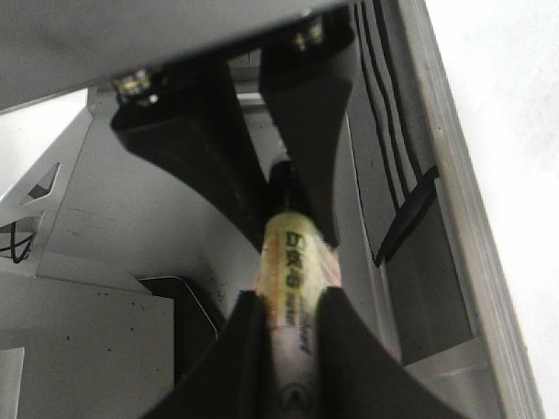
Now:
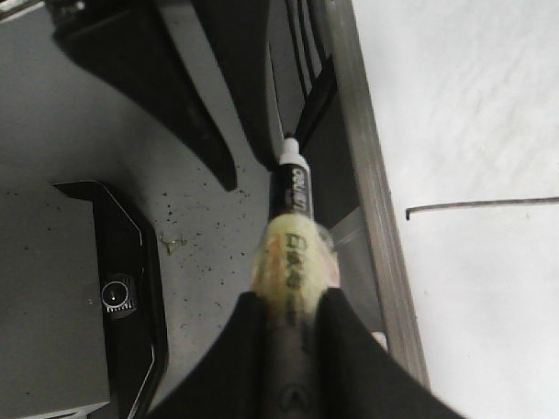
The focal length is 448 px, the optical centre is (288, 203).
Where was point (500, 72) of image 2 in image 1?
out of view
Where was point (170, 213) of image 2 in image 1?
hidden
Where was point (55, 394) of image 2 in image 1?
out of view
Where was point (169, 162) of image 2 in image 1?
[247, 259]
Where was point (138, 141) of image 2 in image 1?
[219, 237]
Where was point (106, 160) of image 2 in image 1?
[189, 256]
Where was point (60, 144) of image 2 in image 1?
[148, 239]
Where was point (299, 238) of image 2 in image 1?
moved
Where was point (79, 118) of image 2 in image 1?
[168, 215]
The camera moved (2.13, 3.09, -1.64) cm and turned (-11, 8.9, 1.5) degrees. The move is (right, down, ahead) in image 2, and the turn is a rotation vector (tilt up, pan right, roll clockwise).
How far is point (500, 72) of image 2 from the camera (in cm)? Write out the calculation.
Match in image 1: out of view, so can't triangulate
Depth: about 23.4 cm
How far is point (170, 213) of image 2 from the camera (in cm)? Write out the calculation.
Match in image 1: hidden, so can't triangulate
Depth: about 108.3 cm
